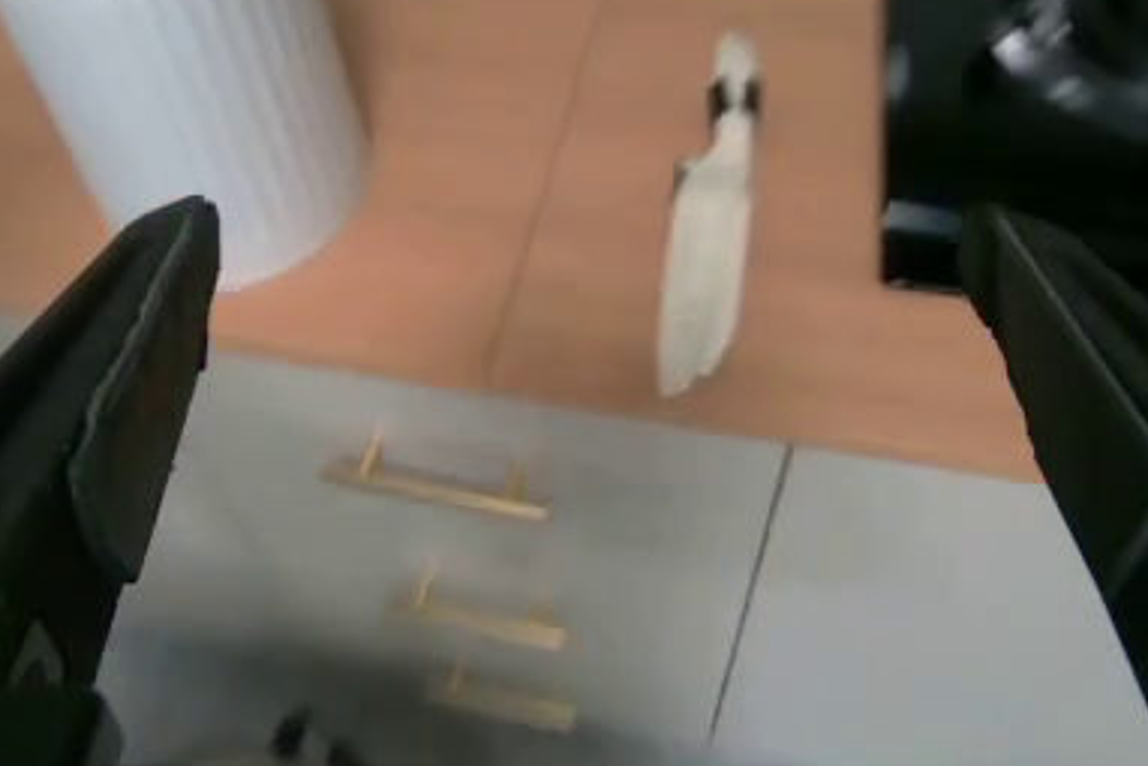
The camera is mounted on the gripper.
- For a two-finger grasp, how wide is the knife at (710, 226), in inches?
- 1.7 inches
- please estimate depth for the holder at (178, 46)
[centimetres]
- 43.6 centimetres
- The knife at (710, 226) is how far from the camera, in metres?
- 0.558 metres
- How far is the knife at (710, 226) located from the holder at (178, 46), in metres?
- 0.296 metres
